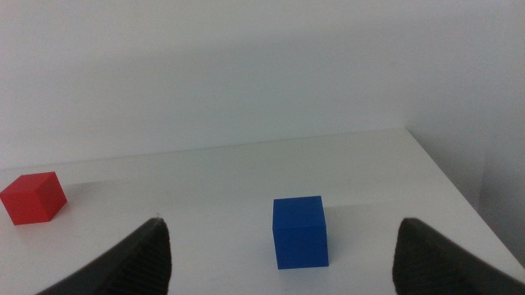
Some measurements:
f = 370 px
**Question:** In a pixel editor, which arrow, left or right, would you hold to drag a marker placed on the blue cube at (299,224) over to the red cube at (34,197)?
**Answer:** left

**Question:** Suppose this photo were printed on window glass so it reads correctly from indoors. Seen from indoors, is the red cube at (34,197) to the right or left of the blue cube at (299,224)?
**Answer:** left

